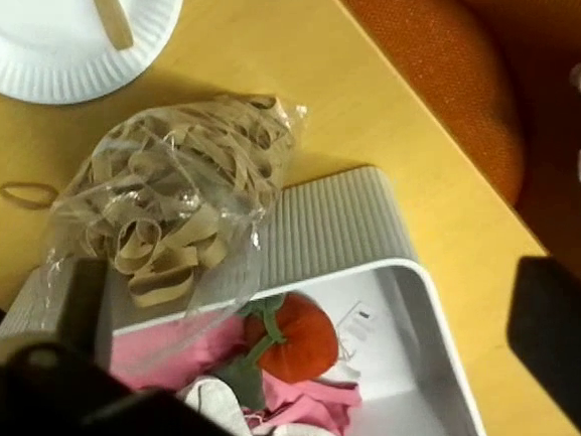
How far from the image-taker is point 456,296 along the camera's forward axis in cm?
71.7

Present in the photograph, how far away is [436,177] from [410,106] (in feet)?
0.234

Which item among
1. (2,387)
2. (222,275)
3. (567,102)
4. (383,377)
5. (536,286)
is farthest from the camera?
(567,102)

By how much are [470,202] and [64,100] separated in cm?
35.8

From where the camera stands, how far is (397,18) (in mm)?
864

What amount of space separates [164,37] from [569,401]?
1.586ft

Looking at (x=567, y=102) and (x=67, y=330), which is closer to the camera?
(x=67, y=330)

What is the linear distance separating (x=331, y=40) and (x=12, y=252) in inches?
14.37

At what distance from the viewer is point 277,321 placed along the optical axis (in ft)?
2.124

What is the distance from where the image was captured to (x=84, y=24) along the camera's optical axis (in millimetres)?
578

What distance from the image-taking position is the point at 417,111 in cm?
62.0

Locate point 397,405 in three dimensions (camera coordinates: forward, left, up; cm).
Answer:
(75.8, -10.3, -18.6)

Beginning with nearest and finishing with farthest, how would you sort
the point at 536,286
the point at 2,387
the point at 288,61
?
the point at 2,387 < the point at 536,286 < the point at 288,61

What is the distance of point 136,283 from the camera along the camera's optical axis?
0.517 meters

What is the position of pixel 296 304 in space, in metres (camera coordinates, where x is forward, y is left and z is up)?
(0.655, -0.004, -0.076)

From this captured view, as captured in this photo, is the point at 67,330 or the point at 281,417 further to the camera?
the point at 281,417

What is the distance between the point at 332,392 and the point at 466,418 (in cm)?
12.6

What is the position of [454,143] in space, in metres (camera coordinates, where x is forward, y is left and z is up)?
(0.637, -0.133, 0.062)

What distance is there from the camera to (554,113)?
2.925ft

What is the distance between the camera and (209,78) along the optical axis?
60.3cm

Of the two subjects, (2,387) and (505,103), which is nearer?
(2,387)

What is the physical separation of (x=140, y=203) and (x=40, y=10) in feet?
0.705

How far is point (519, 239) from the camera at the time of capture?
68.5cm
